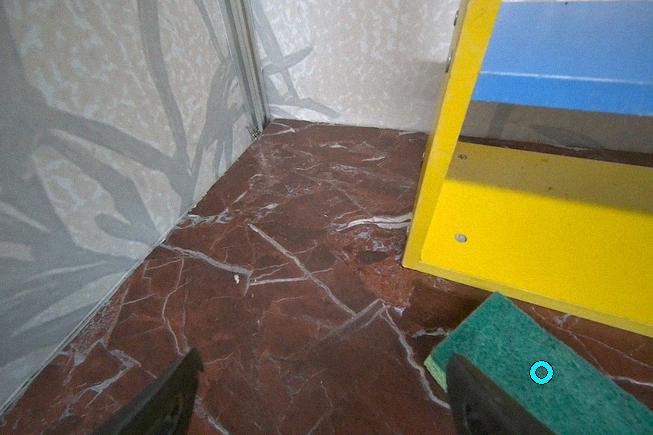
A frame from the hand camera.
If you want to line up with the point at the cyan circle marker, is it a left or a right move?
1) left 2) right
2)
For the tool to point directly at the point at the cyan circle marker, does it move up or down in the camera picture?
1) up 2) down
2)
